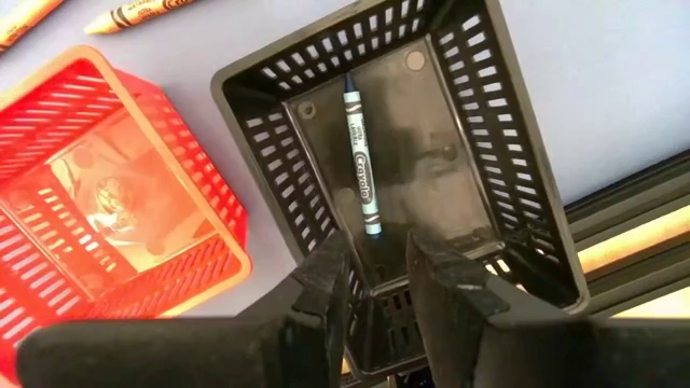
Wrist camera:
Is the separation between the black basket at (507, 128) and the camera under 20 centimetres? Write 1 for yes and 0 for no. 1
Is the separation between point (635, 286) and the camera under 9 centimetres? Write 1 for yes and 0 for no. 0
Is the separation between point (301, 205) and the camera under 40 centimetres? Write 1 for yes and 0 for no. 1
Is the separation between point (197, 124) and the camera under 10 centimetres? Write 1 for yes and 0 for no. 0
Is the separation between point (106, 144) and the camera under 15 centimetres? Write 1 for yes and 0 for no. 0
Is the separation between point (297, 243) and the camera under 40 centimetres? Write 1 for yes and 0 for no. 1
